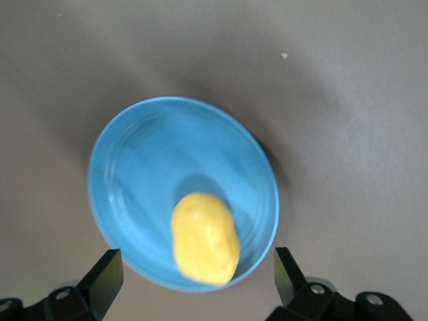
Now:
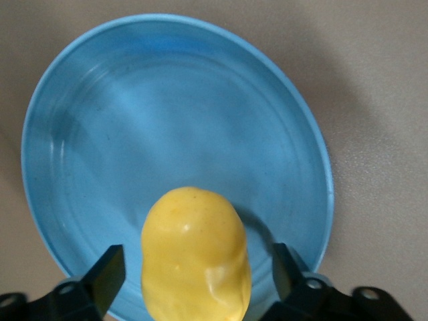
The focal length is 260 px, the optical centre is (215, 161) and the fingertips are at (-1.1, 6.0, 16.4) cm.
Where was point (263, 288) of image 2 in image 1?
[250, 250]
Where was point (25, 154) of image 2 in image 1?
[92, 186]
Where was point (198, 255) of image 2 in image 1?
[204, 230]
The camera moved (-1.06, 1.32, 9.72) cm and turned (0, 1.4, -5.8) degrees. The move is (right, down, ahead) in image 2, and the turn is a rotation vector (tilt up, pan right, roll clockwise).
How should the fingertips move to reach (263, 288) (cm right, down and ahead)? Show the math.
In image 1: (250, 250)
Lens distortion: small
With the camera's turn undone = (250, 250) rotated by (0, -1.4, 5.8) degrees = (234, 253)
Shift in y = 253 - 288 = -35 px
Pixels from centre = 253 - 161 = 92 px
Depth = (focal length * move down - pixels from centre * move ahead) / shift = (260 * 1.32 - 92 * 9.72) / (-35) = (343.2 - 894.24) / (-35) = -551.04 / (-35) = 15.7 cm
Right of the camera = (x - centre x) * depth / focal length = (263 - 215) * 15.7 / 260 = 2.9 cm
Down from the camera = (y - centre y) * depth / focal length = (288 - 161) * 15.7 / 260 = 7.7 cm
Offset = (right, down, depth) - fingertips = (2.9, 7.7, 15.7) - (-1.1, 6.0, 16.4) = (4.0, 1.7, -0.7) cm
Between the fingers? maybe
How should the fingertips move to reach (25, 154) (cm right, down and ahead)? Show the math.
In image 1: (92, 186)
Lens distortion: small
With the camera's turn undone = (92, 186) rotated by (0, -1.4, 5.8) degrees = (82, 173)
Shift in x = 82 - 25 = 57 px
Pixels from centre = 82 - 215 = -133 px
Depth = (focal length * move right - pixels from centre * move ahead) / shift = (260 * (-1.06) - (-133) * 9.72) / 57 = (-275.6 - (-1292.76)) / 57 = 1017.16 / 57 = 17.8 cm
Right of the camera ≈ -13.2 cm
Down from the camera ≈ -0.5 cm
Offset = (right, down, depth) - fingertips = (-13.2, -0.5, 17.8) - (-1.1, 6.0, 16.4) = (-12.1, -6.5, 1.4) cm
Between the fingers? no
